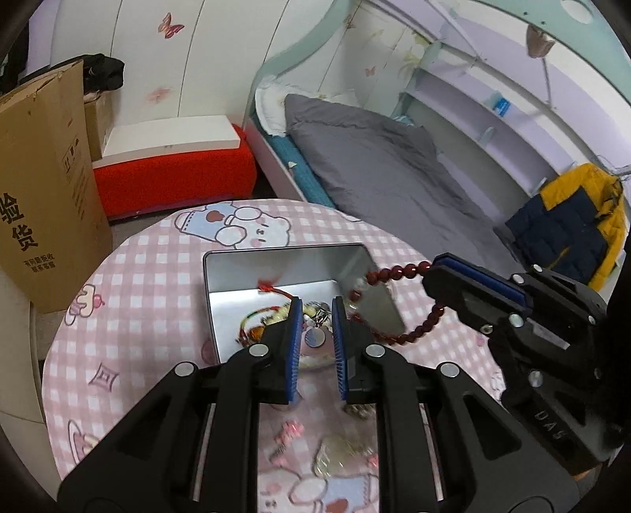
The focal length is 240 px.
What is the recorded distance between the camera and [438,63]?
1267mm

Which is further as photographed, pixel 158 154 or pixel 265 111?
pixel 265 111

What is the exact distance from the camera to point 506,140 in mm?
1048

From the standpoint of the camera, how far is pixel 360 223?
1.171ft

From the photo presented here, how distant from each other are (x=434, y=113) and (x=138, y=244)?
1.89m

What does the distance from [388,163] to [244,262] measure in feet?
3.27

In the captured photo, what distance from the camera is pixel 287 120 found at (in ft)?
3.35

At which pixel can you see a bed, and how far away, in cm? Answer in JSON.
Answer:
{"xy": [386, 165], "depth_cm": 101.0}

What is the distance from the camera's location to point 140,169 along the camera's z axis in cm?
74.6

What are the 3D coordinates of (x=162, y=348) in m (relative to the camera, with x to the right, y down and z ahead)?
(-0.127, 0.086, 0.157)

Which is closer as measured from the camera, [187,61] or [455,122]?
[187,61]

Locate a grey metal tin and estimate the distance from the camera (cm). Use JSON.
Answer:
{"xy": [275, 258], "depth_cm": 19.3}

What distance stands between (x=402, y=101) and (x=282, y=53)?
3.436ft

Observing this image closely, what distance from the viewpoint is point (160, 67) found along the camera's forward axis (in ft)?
2.35

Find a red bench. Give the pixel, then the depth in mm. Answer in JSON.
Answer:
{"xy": [173, 174], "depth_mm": 856}

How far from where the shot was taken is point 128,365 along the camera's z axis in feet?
0.44

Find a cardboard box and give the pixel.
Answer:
(43, 189)

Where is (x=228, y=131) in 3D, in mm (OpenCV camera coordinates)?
(-415, -521, 1000)

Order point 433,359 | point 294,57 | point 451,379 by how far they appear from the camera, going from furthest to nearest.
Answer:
point 294,57, point 433,359, point 451,379

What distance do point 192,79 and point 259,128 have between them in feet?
1.44

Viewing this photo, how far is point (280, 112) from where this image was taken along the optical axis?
1043mm

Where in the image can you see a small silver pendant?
(315,336)

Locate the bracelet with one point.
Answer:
(406,304)
